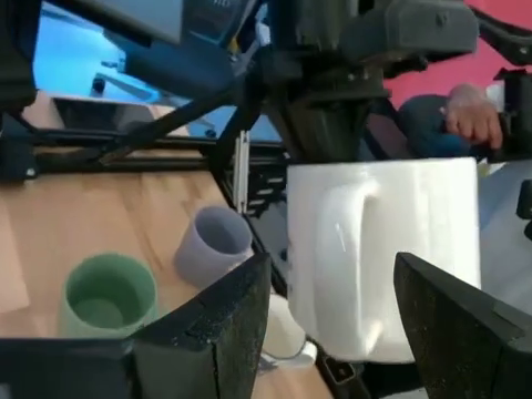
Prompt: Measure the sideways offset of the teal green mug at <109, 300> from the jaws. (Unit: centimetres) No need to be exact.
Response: It's 25 cm left.

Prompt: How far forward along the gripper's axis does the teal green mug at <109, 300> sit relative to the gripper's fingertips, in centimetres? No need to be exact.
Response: 28 cm in the pointing direction.

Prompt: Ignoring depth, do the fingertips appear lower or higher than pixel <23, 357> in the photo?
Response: The fingertips are higher in the photo.

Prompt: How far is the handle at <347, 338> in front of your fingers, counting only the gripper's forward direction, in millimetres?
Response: The handle at <347, 338> is 17 mm ahead.

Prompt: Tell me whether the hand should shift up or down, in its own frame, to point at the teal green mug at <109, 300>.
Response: You'd move down.

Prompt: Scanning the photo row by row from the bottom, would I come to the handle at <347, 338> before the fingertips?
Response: Yes.

